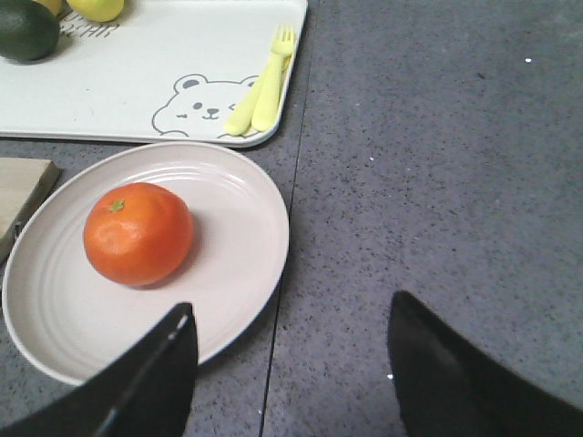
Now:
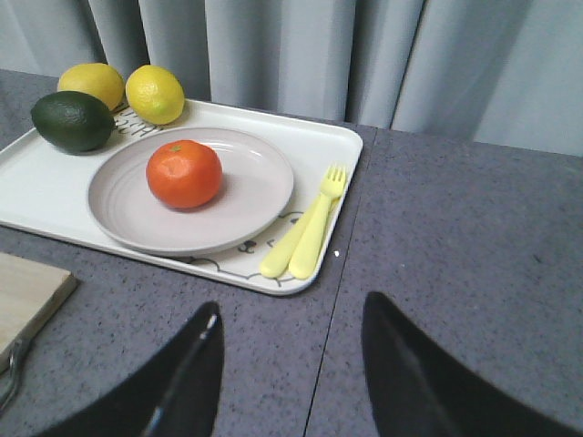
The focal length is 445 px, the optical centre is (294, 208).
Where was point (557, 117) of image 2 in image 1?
out of view
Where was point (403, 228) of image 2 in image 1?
[355, 73]
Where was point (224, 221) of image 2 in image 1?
[185, 97]
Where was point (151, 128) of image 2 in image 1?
[98, 27]
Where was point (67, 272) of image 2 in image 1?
[48, 161]
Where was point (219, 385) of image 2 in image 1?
on the gripper
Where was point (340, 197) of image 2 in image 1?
[291, 55]
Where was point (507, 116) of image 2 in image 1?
out of view
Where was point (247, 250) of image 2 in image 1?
[211, 117]
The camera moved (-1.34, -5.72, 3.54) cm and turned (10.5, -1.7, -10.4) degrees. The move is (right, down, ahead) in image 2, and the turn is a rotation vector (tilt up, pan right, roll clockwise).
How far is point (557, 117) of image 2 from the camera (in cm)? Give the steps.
In image 1: out of view, so can't triangulate
Depth ~ 50.4 cm
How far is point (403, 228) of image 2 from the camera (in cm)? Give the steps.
In image 1: (355, 73)
Lens distortion: small
Corrected for the turn = (355, 73) rotated by (-10.5, 1.7, 10.4) degrees = (382, 171)
Shift in y = 171 - 228 = -57 px
Pixels from centre = 171 - 208 = -37 px
Depth = (focal length * move down - pixels from centre * move ahead) / shift = (445 * (-5.72) - (-37) * 3.54) / (-57) = (-2545.4 - (-130.98)) / (-57) = -2414.42 / (-57) = 42.4 cm
